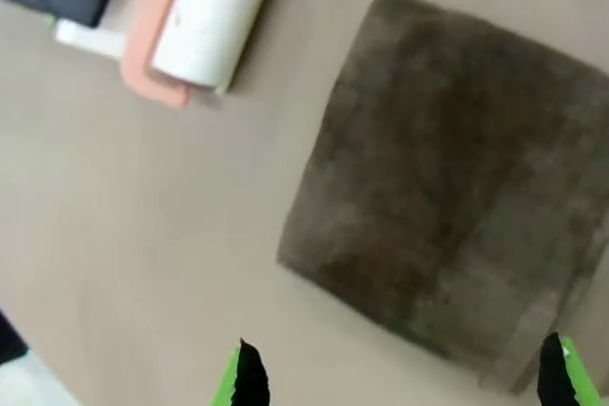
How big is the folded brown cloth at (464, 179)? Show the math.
Actual span ≈ 16.3 cm
Opposite edges: (396, 333), (527, 38)
Span in pixels = √((527 - 396)² + (333 - 38)²) = 323 px
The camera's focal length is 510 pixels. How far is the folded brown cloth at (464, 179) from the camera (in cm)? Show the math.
Distance from the camera = focal length · actual span / span in pixels = 510 · 16.3 / 323 = 25.7 cm
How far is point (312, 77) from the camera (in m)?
0.295
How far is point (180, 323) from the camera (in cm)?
34.3
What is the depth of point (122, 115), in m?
0.361
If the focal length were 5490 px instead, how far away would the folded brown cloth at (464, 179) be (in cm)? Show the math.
Distance from the camera = focal length · actual span / span in pixels = 5490 · 16.3 / 323 = 277.0 cm
